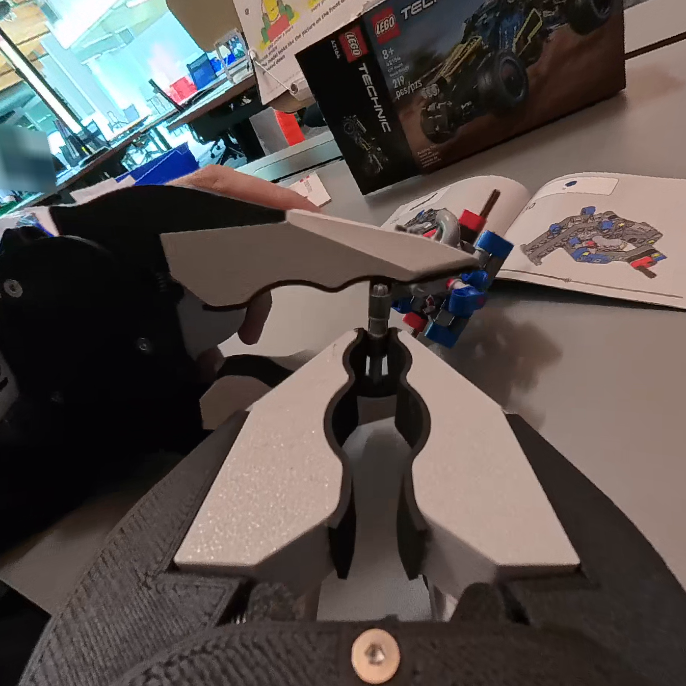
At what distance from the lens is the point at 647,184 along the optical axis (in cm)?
24.4

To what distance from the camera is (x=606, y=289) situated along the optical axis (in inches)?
8.12

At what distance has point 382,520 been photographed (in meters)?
0.181

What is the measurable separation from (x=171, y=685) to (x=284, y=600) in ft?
0.051

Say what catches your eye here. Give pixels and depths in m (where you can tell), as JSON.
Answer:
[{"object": "box", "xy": [485, 55], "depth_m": 0.359}, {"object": "booklet", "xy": [628, 241], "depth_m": 0.222}, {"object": "brick assembly", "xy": [453, 283]}, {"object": "table", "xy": [681, 463], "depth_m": 0.139}]

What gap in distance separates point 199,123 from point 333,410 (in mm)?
2675

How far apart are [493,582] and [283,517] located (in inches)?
1.39

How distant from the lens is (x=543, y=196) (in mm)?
279

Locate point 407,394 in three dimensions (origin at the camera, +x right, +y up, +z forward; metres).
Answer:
(0.017, -0.013, 0.100)

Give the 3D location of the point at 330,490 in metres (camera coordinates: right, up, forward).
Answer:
(-0.002, -0.027, 0.074)

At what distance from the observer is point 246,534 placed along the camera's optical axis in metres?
0.067

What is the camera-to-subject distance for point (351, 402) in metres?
0.105

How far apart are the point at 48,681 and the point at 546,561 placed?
0.225 feet

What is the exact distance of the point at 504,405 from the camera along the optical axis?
0.633ft

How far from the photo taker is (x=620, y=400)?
0.547 feet
